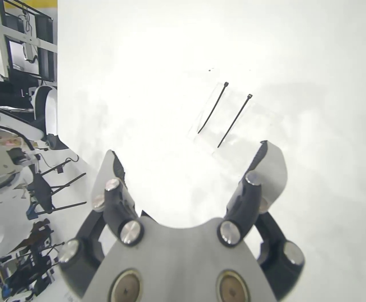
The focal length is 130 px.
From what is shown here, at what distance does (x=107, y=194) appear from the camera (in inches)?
2.82

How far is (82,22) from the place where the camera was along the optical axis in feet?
1.095

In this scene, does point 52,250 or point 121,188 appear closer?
point 121,188

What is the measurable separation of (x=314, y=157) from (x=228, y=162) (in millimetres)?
112

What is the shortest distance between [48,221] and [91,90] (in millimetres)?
3866

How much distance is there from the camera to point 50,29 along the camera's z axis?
1.665m

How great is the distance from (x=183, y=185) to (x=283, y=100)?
0.739ft

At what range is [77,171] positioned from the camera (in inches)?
67.21

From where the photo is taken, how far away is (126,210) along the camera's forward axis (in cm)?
6.9

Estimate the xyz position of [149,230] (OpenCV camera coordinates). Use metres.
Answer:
(-0.020, 0.044, 0.064)

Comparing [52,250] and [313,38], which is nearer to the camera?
[313,38]

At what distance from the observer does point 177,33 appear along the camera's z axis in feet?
0.740

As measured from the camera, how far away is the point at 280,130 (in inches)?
7.09

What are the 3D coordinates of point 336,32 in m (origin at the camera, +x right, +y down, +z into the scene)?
(0.161, -0.121, 0.139)

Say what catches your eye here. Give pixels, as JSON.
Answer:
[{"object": "clear thin sheet", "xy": [205, 140]}]

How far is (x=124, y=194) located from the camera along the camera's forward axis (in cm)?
7.8

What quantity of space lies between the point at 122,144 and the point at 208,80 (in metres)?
0.275

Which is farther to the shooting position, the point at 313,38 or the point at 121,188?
the point at 313,38
